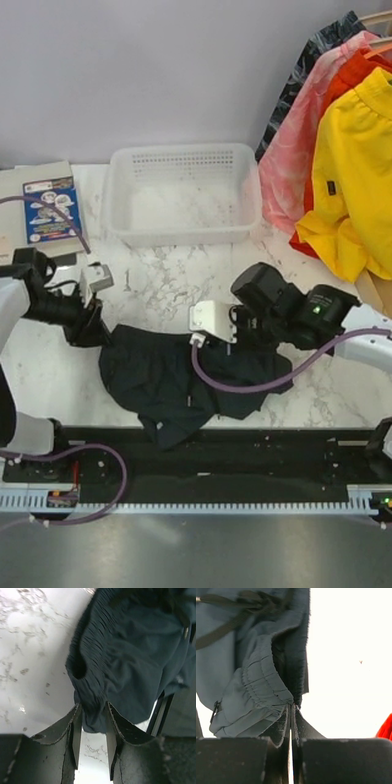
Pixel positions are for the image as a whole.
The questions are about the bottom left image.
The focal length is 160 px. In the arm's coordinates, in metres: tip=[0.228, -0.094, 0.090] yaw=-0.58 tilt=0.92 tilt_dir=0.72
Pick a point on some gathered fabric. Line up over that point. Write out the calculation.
Gathered fabric: pixel (133, 649)
Spot straight below the gripper: (89, 704)
Gap right in the image ≈ 0.089 m
Gap up in the image ≈ 0.074 m
Image right, in the arm's axes = (cos(yaw), sin(yaw)) = (cos(-0.58), sin(-0.58)) = (0.836, -0.548)
Image up, in the arm's axes = (-sin(yaw), cos(yaw)) = (0.548, 0.836)
Move = gap right · image right + gap up · image up = 0.089 · (0.836, -0.548) + 0.074 · (0.548, 0.836) = (0.115, 0.013) m
Target = tip + move = (0.228, -0.094) + (0.115, 0.013) = (0.343, -0.081) m
Length of the move = √(0.115² + 0.013²) = 0.116 m
Lined up before the move (within 0.02 m)? 0.116 ≥ 0.02, so no
